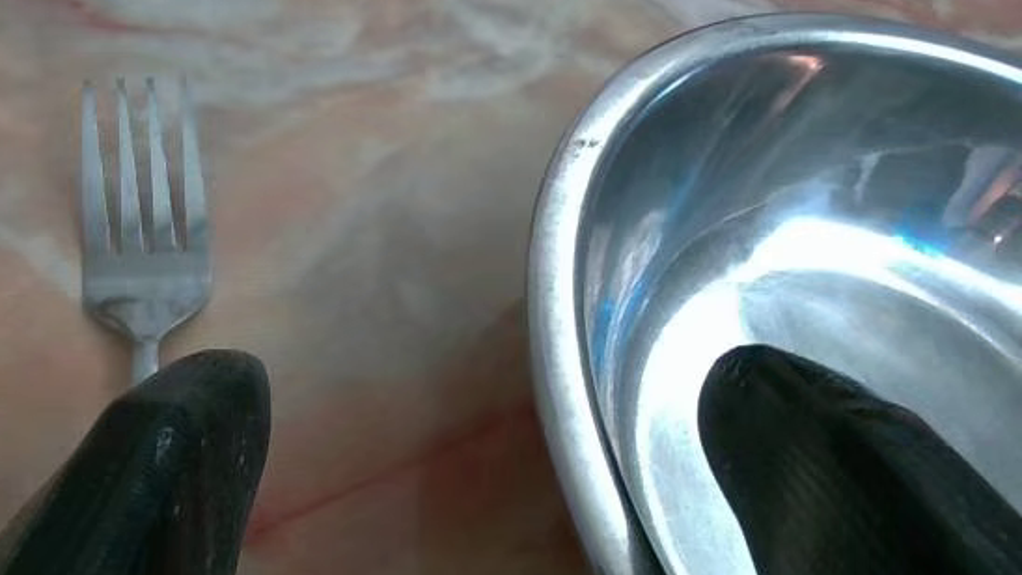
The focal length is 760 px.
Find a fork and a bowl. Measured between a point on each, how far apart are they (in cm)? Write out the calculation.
Fork: pixel (146, 256), depth ≈ 14.2 cm
Bowl: pixel (795, 182), depth ≈ 16.1 cm
Offset across the image ≈ 13.2 cm
Depth offset = 16.1 - 14.2 = 1.9 cm
Total distance = √(offset across the image² + depth offset²) = √(13.2² + 1.9²) = 13.3 cm
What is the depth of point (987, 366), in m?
0.163
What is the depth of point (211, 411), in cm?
7.5
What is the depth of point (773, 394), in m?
0.086
